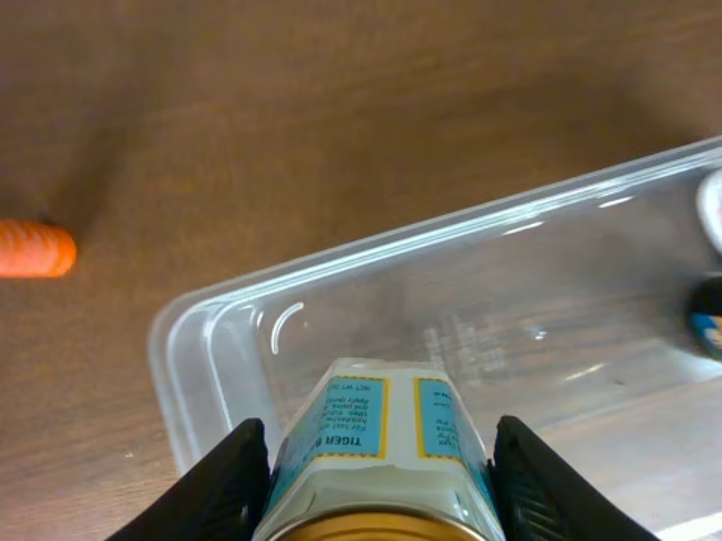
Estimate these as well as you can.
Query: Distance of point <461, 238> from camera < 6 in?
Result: No
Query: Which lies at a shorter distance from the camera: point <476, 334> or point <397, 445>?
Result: Point <397, 445>
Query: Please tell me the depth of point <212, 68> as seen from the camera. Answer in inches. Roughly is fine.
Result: 11 in
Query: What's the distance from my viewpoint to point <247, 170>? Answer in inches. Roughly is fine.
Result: 11 in
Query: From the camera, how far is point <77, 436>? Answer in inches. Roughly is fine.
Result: 11 in
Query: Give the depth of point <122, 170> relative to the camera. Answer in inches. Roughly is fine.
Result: 11 in
